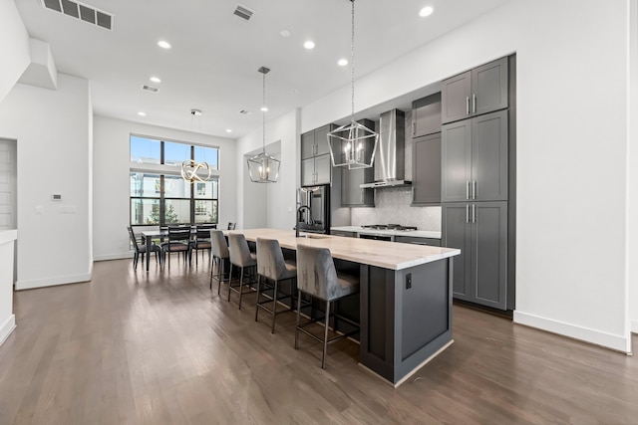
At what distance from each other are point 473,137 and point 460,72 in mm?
843

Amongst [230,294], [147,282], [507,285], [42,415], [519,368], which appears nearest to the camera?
[42,415]

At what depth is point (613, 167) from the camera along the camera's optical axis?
2354 millimetres

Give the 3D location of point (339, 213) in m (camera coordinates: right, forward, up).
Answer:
(0.41, 5.54, -0.02)

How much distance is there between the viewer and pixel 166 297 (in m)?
3.81

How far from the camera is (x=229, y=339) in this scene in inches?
100

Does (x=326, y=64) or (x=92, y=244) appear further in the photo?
(x=92, y=244)

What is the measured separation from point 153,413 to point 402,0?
13.4ft

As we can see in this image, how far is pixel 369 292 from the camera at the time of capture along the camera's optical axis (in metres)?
2.04

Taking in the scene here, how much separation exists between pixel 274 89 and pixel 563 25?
160 inches

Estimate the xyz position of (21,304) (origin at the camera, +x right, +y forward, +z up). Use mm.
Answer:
(-3808, 3516, -1174)

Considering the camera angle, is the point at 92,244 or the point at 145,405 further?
the point at 92,244

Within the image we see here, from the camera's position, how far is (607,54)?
238cm

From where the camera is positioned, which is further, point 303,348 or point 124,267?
point 124,267

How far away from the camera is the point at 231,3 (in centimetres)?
295

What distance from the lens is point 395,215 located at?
494 centimetres

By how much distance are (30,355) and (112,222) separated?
530 cm

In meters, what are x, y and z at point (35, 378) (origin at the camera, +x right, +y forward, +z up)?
(-2.00, 1.94, -1.17)

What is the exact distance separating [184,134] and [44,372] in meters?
6.91

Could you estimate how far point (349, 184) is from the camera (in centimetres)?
545

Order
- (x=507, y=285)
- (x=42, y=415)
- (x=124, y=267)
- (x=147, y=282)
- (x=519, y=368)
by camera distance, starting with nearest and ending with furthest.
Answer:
(x=42, y=415), (x=519, y=368), (x=507, y=285), (x=147, y=282), (x=124, y=267)

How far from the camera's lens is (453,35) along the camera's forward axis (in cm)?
340

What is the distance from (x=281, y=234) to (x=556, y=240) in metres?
3.09
